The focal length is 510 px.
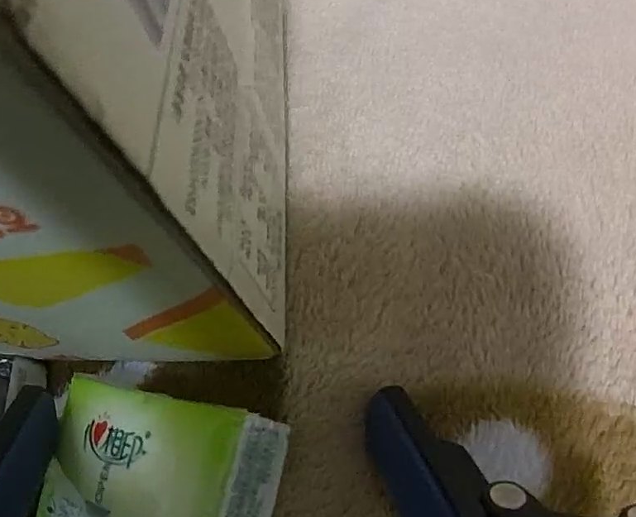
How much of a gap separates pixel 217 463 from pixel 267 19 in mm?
129

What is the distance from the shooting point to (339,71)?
6.58 inches

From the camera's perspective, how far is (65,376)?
0.136 m

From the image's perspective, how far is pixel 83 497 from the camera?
0.091 m

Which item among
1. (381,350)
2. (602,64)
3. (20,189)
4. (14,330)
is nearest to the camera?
(20,189)

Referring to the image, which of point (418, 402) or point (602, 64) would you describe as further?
point (602, 64)

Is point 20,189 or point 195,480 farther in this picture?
point 195,480

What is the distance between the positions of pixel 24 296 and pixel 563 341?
0.405 ft

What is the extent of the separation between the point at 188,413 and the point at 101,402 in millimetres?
22

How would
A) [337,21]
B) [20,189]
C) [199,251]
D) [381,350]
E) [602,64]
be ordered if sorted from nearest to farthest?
[20,189]
[199,251]
[381,350]
[602,64]
[337,21]

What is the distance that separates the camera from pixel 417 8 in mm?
174

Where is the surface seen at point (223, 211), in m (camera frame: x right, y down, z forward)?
(-0.016, -0.008, 0.085)

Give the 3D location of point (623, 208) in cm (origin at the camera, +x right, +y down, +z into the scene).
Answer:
(9.0, -1.4, 12.8)

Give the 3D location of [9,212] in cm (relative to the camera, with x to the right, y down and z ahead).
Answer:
(-3.9, -0.6, 5.6)

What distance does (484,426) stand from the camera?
0.375 feet

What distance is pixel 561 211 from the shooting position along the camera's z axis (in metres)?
0.132

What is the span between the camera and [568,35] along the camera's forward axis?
0.158 metres

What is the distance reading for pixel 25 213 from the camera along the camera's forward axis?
57 millimetres

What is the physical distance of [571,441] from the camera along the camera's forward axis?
10.8 cm

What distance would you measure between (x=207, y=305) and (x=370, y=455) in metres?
0.051

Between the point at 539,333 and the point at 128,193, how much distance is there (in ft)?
0.344

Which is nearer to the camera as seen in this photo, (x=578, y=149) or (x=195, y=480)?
(x=195, y=480)

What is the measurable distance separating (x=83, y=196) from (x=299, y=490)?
3.57 inches
